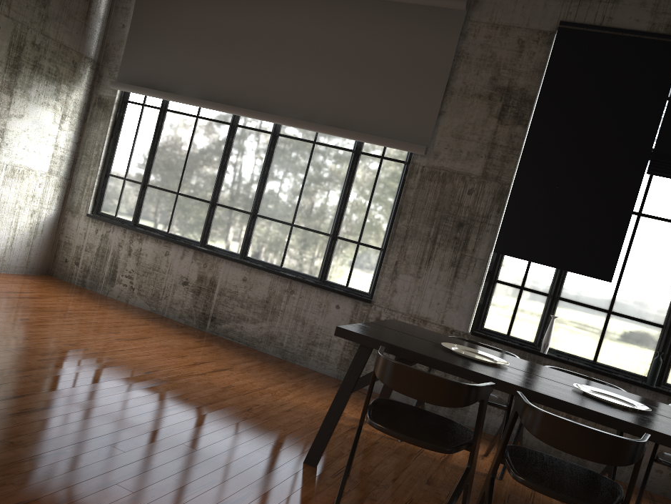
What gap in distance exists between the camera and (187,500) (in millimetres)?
3400

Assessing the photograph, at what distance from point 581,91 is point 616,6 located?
0.90 meters

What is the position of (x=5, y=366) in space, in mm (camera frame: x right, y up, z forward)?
(-2498, -864, 4720)

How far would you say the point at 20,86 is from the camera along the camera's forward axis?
7744 millimetres

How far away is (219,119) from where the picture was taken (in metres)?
8.25

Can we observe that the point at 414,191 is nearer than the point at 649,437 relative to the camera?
No

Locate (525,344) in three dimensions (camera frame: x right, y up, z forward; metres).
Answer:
(2.02, -0.99, 6.75)

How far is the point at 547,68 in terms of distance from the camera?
6.83 meters

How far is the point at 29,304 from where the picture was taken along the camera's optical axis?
6.89m

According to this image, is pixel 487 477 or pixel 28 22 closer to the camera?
pixel 487 477

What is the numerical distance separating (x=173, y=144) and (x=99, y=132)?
3.79 ft

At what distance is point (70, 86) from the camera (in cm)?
845

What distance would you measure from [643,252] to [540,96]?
1.94 metres

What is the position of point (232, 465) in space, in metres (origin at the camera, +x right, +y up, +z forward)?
(-0.67, -1.38, 4.05)

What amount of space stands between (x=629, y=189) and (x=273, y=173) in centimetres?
404

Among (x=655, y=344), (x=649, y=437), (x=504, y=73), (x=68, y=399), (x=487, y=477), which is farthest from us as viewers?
(x=504, y=73)

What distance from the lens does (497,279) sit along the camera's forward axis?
22.7 ft

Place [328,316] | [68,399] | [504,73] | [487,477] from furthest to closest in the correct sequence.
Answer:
[328,316], [504,73], [68,399], [487,477]

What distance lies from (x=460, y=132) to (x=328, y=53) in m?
1.88

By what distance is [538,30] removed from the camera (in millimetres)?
6871

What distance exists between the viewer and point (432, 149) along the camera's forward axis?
717 centimetres

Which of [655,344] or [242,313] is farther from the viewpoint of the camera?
[242,313]

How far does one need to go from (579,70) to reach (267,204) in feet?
12.6
